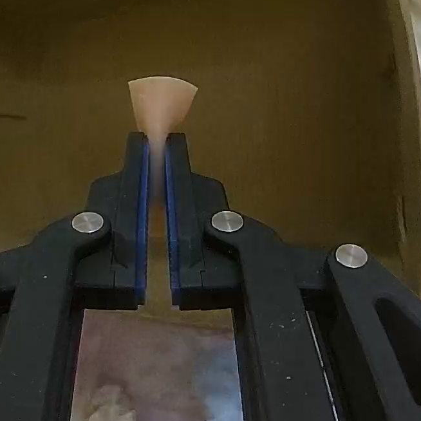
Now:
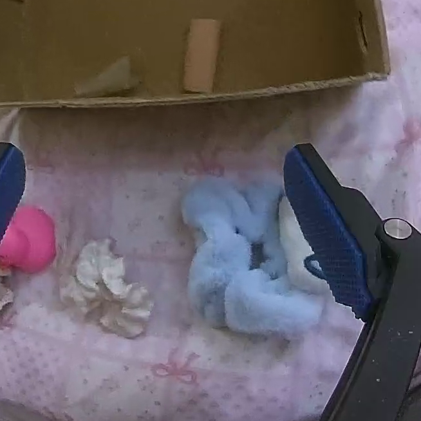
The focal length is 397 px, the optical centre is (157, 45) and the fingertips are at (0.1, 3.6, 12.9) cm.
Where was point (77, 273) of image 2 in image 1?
out of view
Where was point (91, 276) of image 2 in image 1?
out of view
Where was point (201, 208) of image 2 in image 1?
[211, 388]
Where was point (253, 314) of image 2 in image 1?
out of view
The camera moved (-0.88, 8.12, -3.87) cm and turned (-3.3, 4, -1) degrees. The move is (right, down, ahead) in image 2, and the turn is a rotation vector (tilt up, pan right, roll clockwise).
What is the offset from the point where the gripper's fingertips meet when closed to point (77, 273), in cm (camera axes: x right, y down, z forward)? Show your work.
In image 1: out of view, so can't triangulate
Depth ≈ 20.1 cm
Right of the camera ≈ -4.7 cm
Down from the camera ≈ 13.3 cm
Offset = (right, down, depth) − fingertips = (-4.7, 13.3, 20.1) − (0.1, 3.6, 12.9) = (-4.8, 9.7, 7.2) cm
Between the fingers? no
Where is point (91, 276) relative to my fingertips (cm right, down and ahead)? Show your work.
In image 1: out of view, so can't triangulate
Depth ≈ 19.8 cm
Right of the camera ≈ -3.8 cm
Down from the camera ≈ 13.3 cm
Offset = (right, down, depth) − fingertips = (-3.8, 13.3, 19.8) − (0.1, 3.6, 12.9) = (-3.9, 9.7, 6.9) cm
Between the fingers? no
